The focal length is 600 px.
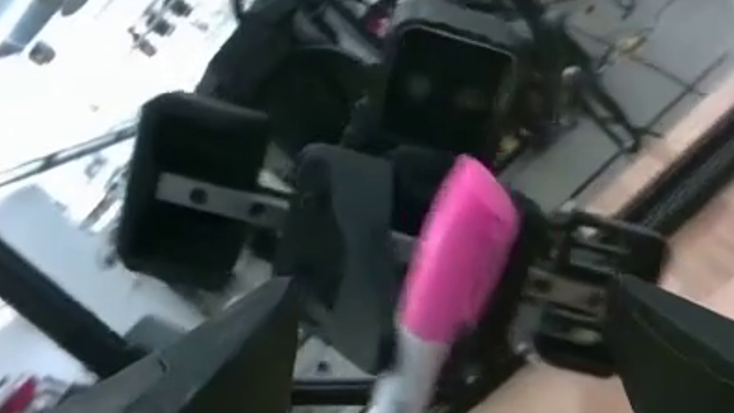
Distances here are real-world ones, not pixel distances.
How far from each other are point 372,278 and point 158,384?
87mm

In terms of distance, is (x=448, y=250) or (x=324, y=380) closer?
(x=448, y=250)

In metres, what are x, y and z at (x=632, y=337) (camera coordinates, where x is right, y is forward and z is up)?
(0.042, 0.094, -0.021)

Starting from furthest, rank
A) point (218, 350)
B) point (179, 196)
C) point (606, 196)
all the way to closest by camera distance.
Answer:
point (606, 196)
point (179, 196)
point (218, 350)

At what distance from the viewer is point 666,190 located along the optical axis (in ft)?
1.902

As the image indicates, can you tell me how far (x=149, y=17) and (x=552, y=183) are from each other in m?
2.710

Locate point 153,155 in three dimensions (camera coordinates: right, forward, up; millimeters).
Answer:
(-70, 201, 17)

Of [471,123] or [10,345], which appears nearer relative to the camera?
[471,123]

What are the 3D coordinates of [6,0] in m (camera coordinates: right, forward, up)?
(-2.033, 3.445, 1.161)

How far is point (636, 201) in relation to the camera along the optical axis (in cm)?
60.9

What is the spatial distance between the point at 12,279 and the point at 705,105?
0.751 m

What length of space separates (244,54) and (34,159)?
4.105 meters

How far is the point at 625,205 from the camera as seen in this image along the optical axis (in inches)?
24.48

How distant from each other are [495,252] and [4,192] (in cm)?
425.5

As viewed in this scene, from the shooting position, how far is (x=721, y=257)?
1.558 feet

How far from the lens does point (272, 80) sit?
27.6 cm

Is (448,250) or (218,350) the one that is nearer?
(218,350)

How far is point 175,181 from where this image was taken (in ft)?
0.660

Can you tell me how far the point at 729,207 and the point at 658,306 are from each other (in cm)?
50.4

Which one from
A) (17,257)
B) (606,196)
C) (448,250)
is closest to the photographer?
(448,250)

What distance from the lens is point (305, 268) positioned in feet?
0.588

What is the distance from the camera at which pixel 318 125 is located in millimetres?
286

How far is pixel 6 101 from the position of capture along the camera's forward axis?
3707mm
